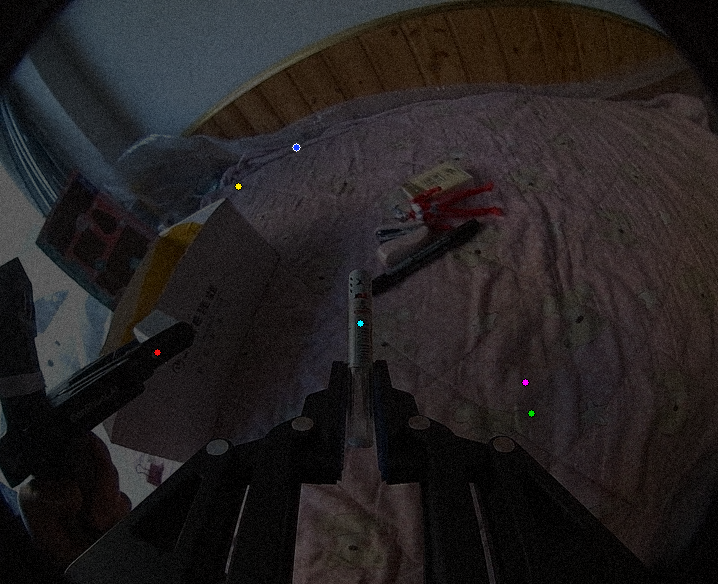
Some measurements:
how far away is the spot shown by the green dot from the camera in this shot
about 16cm
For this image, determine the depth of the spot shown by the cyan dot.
about 13cm
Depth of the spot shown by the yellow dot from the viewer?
about 66cm
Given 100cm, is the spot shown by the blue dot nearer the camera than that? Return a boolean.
true
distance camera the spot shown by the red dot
about 14cm
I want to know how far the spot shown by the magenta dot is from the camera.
about 17cm
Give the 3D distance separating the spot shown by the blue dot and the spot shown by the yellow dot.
about 19cm
